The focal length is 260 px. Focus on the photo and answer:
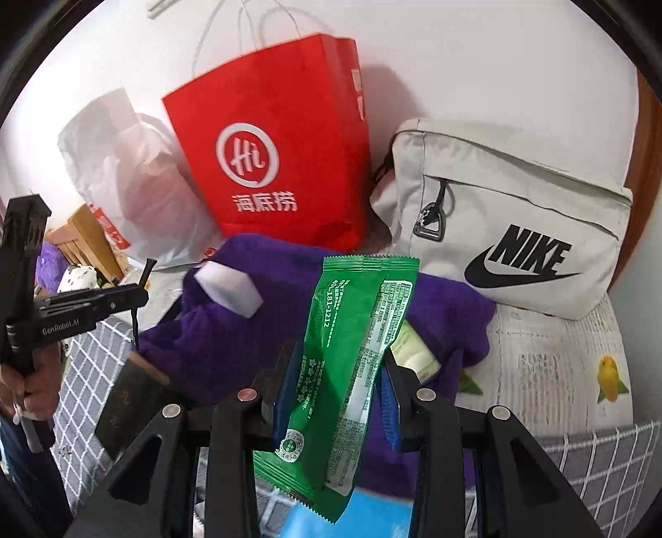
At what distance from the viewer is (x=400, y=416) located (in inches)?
2.70

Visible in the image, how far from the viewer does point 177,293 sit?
0.349 meters

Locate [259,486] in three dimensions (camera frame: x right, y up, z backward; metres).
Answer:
(-0.069, -0.183, -0.166)

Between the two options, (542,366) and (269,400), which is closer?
(269,400)

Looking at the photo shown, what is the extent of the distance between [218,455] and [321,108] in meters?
0.253

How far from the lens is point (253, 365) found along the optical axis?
247mm

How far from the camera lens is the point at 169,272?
38.8 centimetres

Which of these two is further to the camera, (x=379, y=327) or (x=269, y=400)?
(x=379, y=327)

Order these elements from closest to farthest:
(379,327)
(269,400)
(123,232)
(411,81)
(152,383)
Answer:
(269,400), (379,327), (152,383), (411,81), (123,232)

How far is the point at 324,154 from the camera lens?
23.4 centimetres

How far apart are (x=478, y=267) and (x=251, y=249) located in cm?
28.9

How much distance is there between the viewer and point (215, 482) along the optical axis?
0.131 ft

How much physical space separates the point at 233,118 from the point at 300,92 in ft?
0.277

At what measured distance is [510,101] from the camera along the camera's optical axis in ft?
0.712

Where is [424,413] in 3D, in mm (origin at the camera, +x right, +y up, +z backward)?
(27, -41, -68)

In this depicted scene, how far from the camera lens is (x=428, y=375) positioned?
0.629 ft

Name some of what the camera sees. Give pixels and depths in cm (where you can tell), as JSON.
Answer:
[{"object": "green packet", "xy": [351, 352], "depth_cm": 10.8}, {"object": "blue pack", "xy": [372, 515]}, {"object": "grey bag", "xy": [517, 232], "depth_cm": 19.8}]

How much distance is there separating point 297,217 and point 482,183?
0.214 meters
